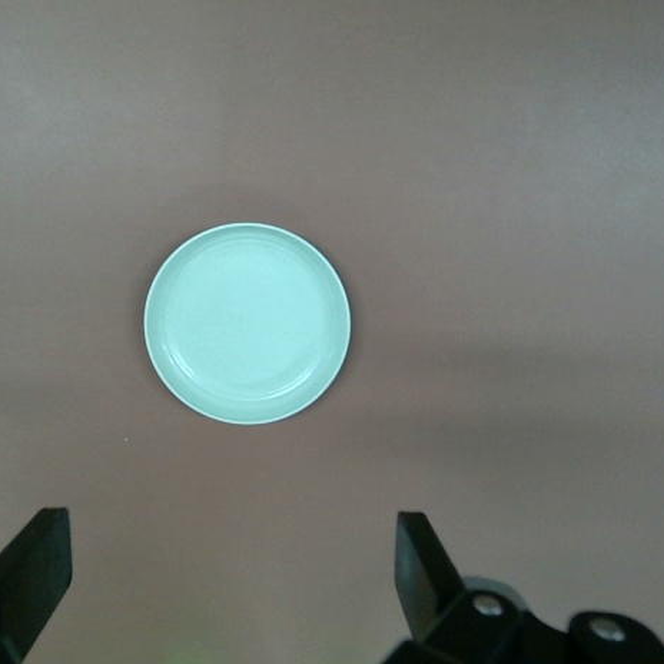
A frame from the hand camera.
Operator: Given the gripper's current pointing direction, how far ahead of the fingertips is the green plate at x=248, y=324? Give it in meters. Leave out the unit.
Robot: 0.395
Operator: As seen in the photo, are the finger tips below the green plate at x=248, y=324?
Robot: yes
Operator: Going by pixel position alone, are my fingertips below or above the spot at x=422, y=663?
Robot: above
